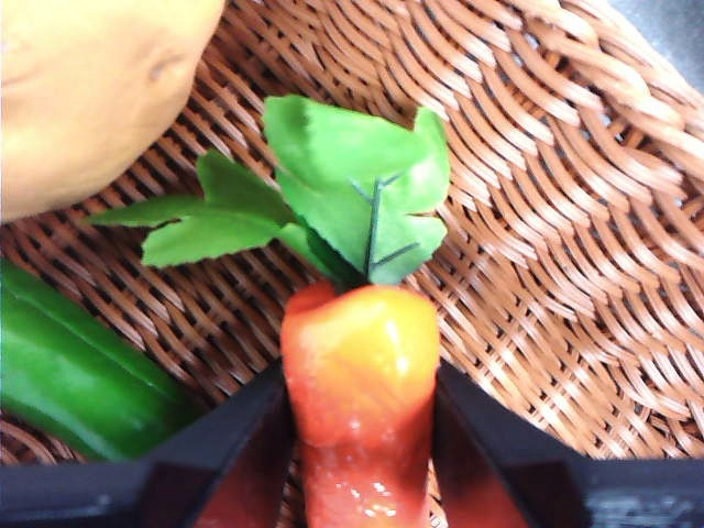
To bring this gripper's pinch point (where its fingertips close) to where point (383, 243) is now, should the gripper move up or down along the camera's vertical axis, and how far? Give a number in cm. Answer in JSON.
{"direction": "up", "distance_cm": 3.2}

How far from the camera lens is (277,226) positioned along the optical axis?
0.365 ft

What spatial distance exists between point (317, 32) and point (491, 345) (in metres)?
0.10

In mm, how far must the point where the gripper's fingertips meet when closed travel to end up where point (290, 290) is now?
31

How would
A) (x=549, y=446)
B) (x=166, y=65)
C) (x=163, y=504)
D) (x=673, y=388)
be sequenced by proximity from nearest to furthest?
1. (x=163, y=504)
2. (x=549, y=446)
3. (x=166, y=65)
4. (x=673, y=388)

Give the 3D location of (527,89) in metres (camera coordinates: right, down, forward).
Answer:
(0.036, -0.038, 0.109)

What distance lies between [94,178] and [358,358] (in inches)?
2.99

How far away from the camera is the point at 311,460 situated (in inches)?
3.11

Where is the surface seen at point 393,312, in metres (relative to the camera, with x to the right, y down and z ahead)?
(0.006, 0.009, 0.094)

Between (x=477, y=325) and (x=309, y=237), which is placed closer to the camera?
(x=309, y=237)

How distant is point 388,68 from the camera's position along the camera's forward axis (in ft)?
0.43

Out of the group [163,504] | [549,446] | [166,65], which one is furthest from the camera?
[166,65]

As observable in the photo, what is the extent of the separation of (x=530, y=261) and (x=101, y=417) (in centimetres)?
11.8

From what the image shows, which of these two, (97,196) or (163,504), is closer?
(163,504)

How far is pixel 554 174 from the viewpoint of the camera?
0.390ft

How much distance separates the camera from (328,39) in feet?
0.46

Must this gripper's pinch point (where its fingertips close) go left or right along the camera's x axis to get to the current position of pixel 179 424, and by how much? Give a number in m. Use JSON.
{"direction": "left", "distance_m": 0.044}

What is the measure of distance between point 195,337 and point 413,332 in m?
0.08

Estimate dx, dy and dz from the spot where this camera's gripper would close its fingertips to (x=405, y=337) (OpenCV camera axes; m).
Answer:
(0.009, -0.013, -0.039)

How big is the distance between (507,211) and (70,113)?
0.10 m

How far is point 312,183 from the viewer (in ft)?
0.36

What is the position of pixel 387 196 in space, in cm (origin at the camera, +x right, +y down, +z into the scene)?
(0.6, -1.6, 11.3)

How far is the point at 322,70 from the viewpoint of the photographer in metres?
0.14

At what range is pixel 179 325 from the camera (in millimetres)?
144

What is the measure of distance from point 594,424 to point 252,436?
11.5cm

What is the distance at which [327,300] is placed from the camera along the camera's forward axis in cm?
10.0
